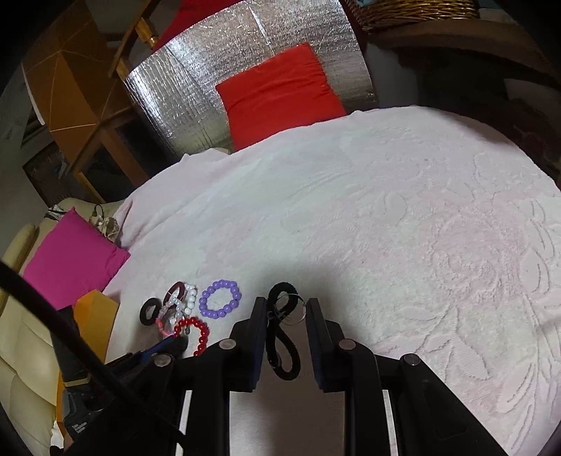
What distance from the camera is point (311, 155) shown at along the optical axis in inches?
15.37

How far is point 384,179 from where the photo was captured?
0.860 feet

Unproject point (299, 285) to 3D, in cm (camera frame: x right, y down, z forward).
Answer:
(1.6, 3.8, 21.0)

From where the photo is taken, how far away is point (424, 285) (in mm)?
157

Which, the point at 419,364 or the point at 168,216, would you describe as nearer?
the point at 419,364

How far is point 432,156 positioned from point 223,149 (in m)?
0.619

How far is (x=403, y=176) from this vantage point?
25.1 cm

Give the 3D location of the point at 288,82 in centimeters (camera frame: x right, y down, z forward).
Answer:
(1.4, -57.0, 58.5)

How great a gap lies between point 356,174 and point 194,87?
2.788ft

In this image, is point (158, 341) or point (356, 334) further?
point (158, 341)

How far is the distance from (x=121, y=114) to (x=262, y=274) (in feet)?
3.446

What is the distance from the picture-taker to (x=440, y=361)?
111mm

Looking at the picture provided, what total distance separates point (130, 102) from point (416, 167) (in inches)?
46.20

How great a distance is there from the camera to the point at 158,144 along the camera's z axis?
0.861 metres

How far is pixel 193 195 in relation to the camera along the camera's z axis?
0.511 meters

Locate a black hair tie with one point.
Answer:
(281, 337)

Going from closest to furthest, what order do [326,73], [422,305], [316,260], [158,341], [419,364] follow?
[419,364] → [422,305] → [316,260] → [158,341] → [326,73]

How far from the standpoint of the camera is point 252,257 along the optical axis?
26.4cm
